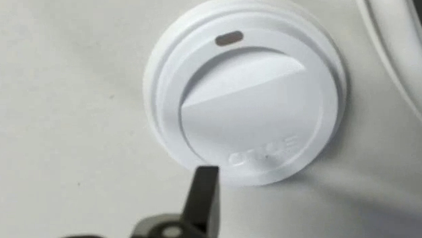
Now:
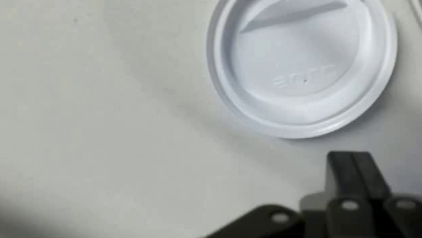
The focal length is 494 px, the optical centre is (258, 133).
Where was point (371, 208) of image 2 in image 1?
on the gripper
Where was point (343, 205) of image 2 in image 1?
on the gripper
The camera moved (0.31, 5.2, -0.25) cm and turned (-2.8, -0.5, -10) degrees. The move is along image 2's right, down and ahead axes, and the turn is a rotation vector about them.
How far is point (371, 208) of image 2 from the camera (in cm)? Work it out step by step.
Same point in image 1: it moves with the camera, so can't triangulate
Depth by eye: about 12.8 cm
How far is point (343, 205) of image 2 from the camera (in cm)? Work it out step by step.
Same point in image 1: it moves with the camera, so can't triangulate
Depth by eye: about 12.7 cm
